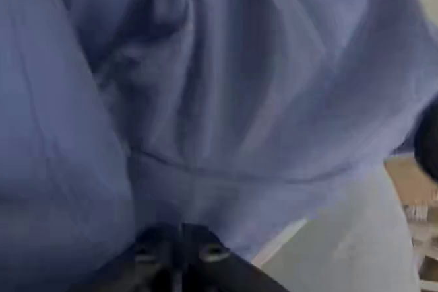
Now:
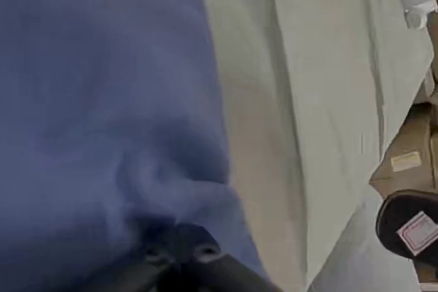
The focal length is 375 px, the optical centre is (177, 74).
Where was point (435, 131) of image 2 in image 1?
out of view
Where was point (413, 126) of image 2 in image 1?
out of view
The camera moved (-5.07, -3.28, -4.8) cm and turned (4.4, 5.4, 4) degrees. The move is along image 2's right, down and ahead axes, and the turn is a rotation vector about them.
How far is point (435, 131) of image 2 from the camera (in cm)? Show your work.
In image 1: out of view, so can't triangulate
Depth by eye ~ 101.1 cm
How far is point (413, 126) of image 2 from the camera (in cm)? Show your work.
In image 1: out of view, so can't triangulate
Depth by eye ~ 105.4 cm
